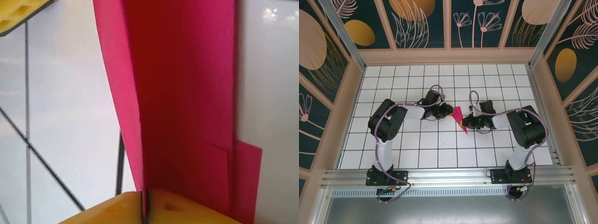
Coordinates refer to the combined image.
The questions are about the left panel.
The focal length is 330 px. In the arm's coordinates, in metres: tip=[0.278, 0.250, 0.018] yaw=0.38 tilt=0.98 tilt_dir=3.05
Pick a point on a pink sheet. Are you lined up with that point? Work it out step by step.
Pink sheet: pixel (181, 35)
Where the gripper would land if it went straight down: (170, 201)
Offset right in the picture ≈ 0.009 m
Offset up in the picture ≈ 0.048 m
Picture right, in the arm's axes = (cos(yaw), sin(yaw)) = (cos(0.38), sin(0.38)) = (0.929, 0.371)
Picture up, in the arm's axes = (-sin(yaw), cos(yaw)) = (-0.371, 0.929)
Move = offset right × picture right + offset up × picture up = 0.009 × (0.929, 0.371) + 0.048 × (-0.371, 0.929) = (-0.009, 0.048) m
Goal = tip + move = (0.278, 0.250) + (-0.009, 0.048) = (0.269, 0.298) m
Length of the move = √((-0.009)² + 0.048²) = 0.049 m
Lined up (within 0.02 m)? 0.049 ≥ 0.02, so no
